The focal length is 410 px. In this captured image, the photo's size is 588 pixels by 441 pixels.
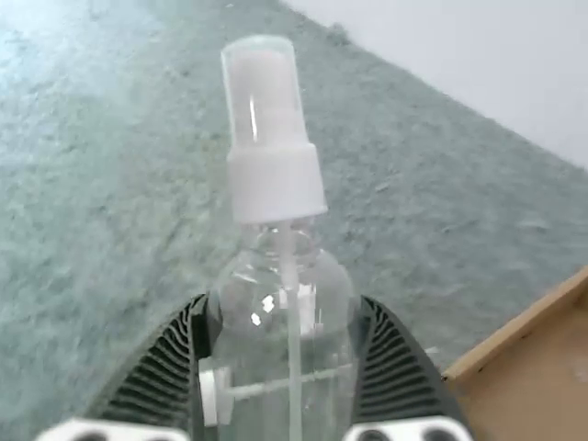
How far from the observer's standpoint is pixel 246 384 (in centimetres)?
11.4

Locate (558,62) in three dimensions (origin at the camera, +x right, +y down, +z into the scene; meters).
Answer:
(0.214, -0.133, 0.347)

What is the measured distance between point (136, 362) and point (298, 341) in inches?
1.63

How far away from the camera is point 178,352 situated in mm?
100

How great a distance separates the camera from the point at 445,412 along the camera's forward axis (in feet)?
0.259

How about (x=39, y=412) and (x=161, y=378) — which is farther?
(x=39, y=412)

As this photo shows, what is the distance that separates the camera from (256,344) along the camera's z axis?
0.372ft

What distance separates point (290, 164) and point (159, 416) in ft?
0.210

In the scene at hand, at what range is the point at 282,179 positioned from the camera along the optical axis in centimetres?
10.7

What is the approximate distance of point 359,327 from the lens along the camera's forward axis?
11.9cm

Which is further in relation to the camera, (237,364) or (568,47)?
(568,47)

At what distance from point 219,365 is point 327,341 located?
31 millimetres

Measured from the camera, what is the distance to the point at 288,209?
108 mm

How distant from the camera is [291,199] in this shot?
10.8cm

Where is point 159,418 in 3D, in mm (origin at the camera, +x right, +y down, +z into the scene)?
(-27, 38, 79)

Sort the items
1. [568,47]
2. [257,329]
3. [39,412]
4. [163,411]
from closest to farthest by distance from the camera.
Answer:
[163,411], [257,329], [39,412], [568,47]

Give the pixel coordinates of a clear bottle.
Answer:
[282, 304]
